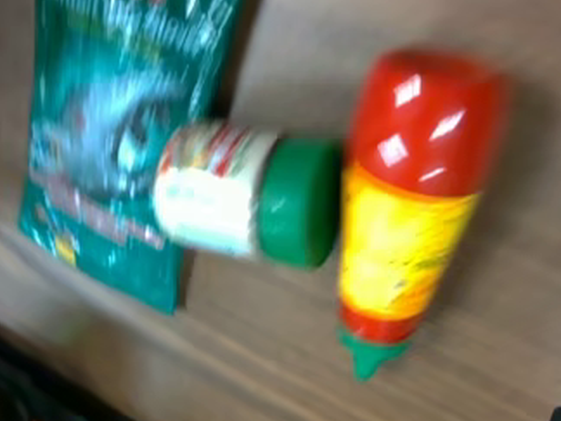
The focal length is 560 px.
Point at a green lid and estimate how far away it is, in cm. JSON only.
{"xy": [302, 179], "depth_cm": 25.2}
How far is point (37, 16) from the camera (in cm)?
33.5
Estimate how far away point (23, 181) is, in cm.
41.4
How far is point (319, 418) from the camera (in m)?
0.378
